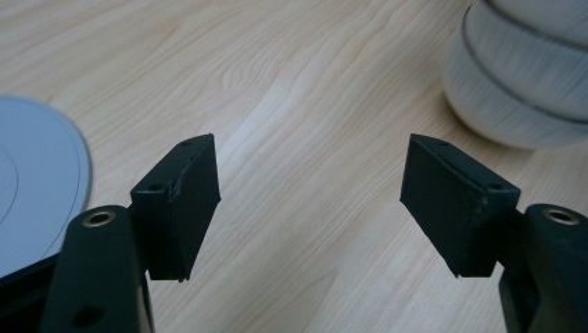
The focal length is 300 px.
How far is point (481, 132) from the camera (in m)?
0.206
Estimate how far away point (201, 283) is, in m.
0.167
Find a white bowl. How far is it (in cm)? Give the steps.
Location: (511, 121)
Edge pixels: (448, 60), (554, 146)
Apparent span = sqrt((554 - 448)**2 + (146 - 60)**2) = 136 px
Actual span ~ 8.3 cm
Distance = focal length * actual span / apparent span = 300 * 8.3 / 136 = 18.3 cm
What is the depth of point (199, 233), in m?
0.089
